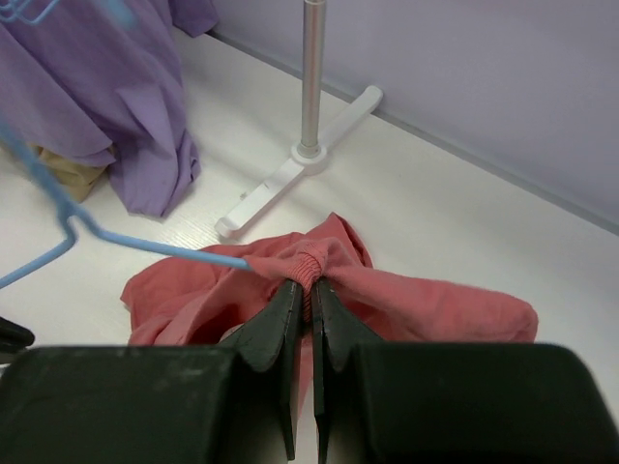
| farther-by pixel (275, 27) vs pixel (589, 127) | 16.0 cm |
| nearer item, pixel (149, 105) vs pixel (293, 112) | pixel (149, 105) |
| closest to lens, pixel (173, 152) or pixel (427, 429) | pixel (427, 429) |
| spatial distance pixel (589, 127) to pixel (173, 152) | 57.3 cm |
| pixel (427, 429) ↔ pixel (361, 66) distance | 68.3 cm |
| pixel (361, 66) depth value | 64.0 cm |
| estimated 3D distance, pixel (293, 112) to pixel (275, 27) | 16.9 cm |
